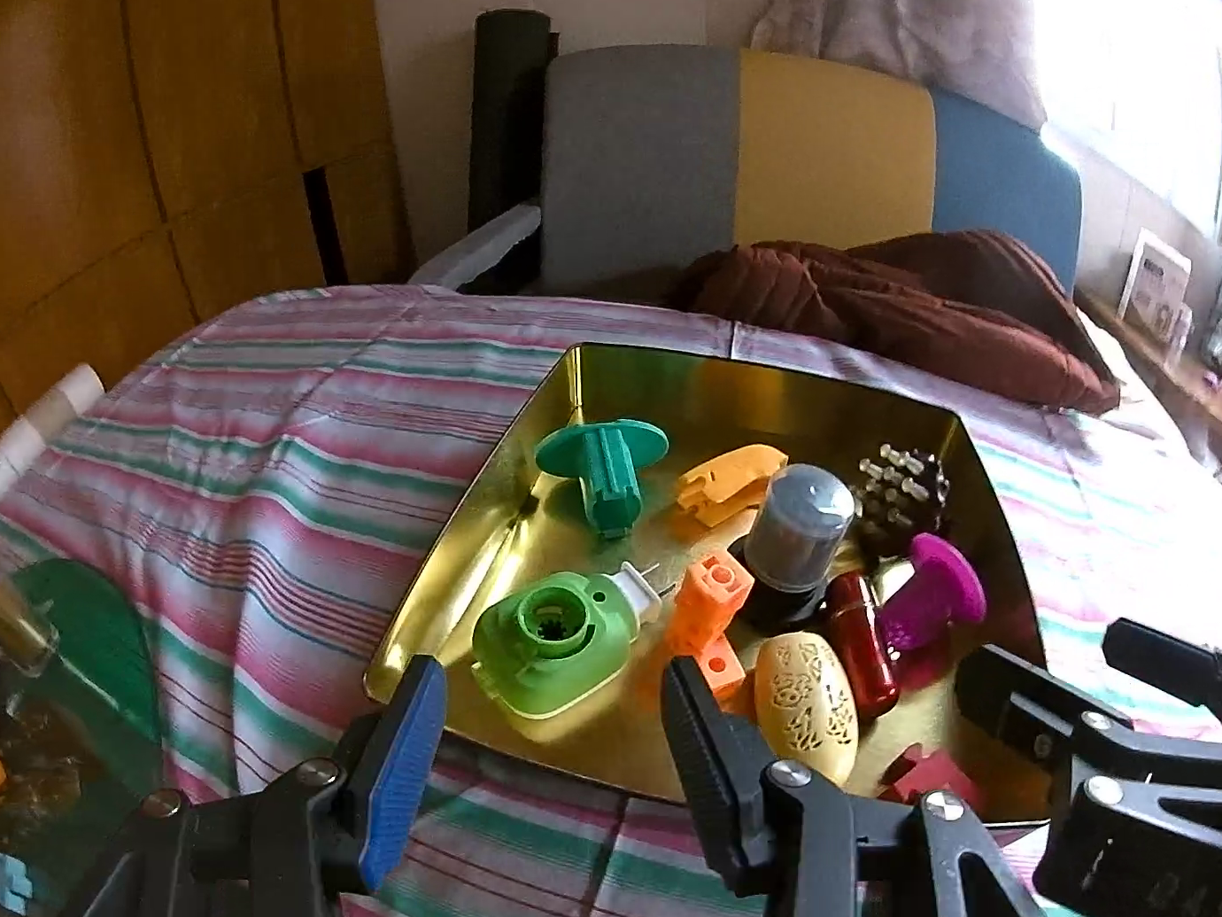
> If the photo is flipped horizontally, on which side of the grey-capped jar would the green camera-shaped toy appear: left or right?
right
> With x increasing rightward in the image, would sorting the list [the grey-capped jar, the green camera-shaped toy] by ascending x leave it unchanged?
no
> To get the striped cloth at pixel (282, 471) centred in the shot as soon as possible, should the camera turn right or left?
left
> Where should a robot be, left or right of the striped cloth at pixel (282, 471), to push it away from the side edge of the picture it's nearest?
left
